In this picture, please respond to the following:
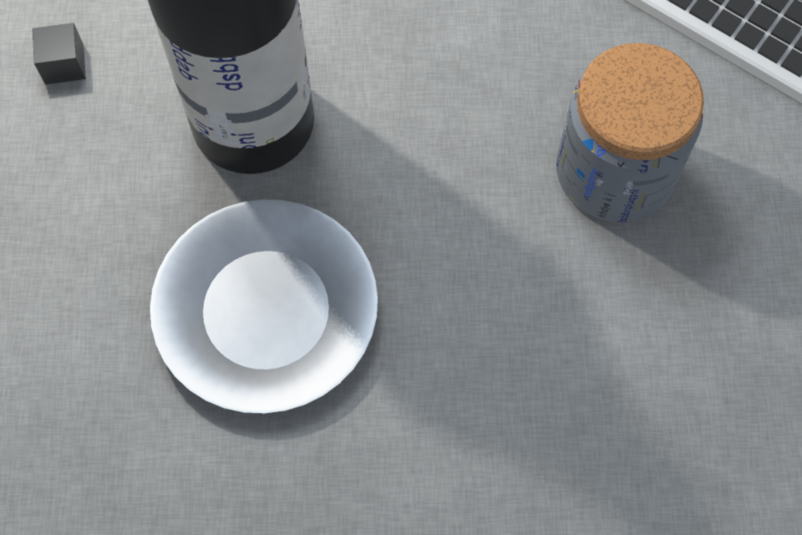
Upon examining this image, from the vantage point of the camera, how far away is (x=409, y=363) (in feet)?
2.713

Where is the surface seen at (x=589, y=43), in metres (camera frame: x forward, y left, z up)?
(0.917, -0.138, 0.164)

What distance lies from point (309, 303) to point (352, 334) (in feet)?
0.131

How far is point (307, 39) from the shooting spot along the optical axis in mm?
919

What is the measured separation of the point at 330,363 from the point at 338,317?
3.4 centimetres

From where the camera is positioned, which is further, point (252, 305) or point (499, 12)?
point (499, 12)

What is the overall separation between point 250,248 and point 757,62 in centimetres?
38.4

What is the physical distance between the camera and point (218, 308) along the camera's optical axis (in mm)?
837

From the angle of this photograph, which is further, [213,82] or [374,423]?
[374,423]

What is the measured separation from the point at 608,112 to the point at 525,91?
0.137 metres

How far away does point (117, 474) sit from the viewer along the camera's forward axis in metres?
0.800

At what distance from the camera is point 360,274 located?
2.738ft

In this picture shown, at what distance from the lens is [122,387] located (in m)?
0.821

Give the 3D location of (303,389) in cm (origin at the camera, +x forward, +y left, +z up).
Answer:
(80.6, 6.3, -7.8)

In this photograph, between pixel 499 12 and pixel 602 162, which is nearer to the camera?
pixel 602 162

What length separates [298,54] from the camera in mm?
788

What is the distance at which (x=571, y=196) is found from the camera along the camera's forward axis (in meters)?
0.858
